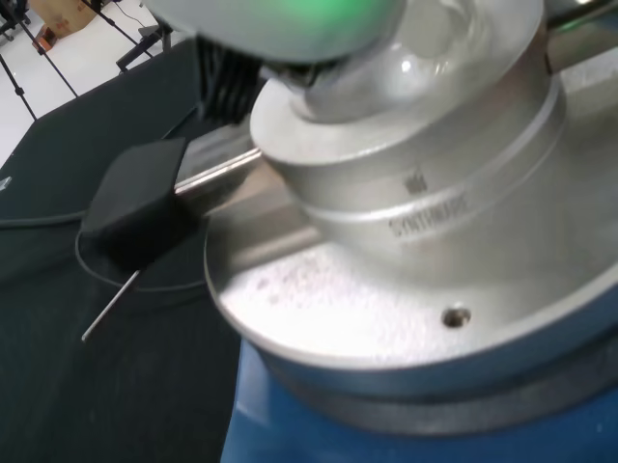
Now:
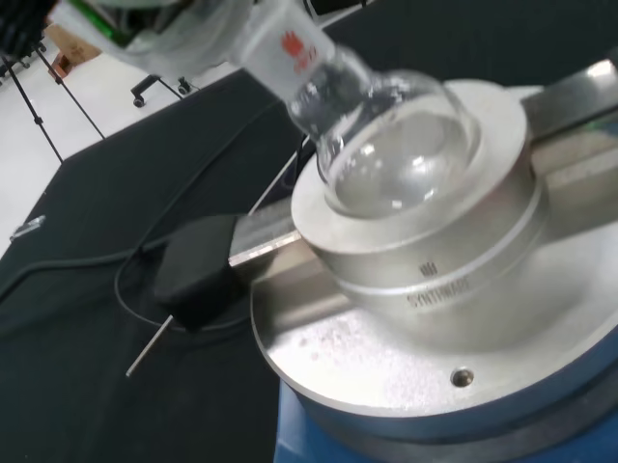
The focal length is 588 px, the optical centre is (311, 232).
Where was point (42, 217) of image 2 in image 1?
[8, 179]
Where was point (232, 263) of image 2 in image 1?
[178, 190]
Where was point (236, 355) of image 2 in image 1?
[201, 317]
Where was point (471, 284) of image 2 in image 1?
[469, 205]
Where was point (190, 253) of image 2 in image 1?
[130, 180]
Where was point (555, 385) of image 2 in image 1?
[576, 325]
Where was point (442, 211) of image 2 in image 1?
[435, 107]
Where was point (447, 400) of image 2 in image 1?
[436, 346]
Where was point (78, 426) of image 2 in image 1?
[28, 394]
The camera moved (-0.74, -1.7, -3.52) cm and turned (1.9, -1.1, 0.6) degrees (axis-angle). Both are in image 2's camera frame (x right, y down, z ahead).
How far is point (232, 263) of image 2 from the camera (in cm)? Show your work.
Match in image 1: (178, 190)
Lens distortion: small
Without the rotation = (178, 190) rotated by (-1.9, 1.1, -0.6) degrees = (190, 211)
Shift in y = 211 - 263 = -52 px
Pixels from centre = 211 - 232 = -21 px
Depth = (focal length · move down - pixels from centre · move ahead) / shift = (588 · (-1.7) - (-21) · (-3.52)) / (-52) = (-999.6 - 73.92) / (-52) = -1073.52 / (-52) = 20.6 cm
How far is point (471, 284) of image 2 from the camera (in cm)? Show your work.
Match in image 1: (469, 205)
Lens distortion: small
Without the rotation = (469, 205) rotated by (-1.9, 1.1, -0.6) degrees = (481, 223)
Shift in y = 223 - 284 = -61 px
Pixels from centre = 223 - 232 = -9 px
Depth = (focal length · move down - pixels from centre · move ahead) / shift = (588 · (-1.7) - (-9) · (-3.52)) / (-61) = (-999.6 - 31.68) / (-61) = -1031.28 / (-61) = 16.9 cm
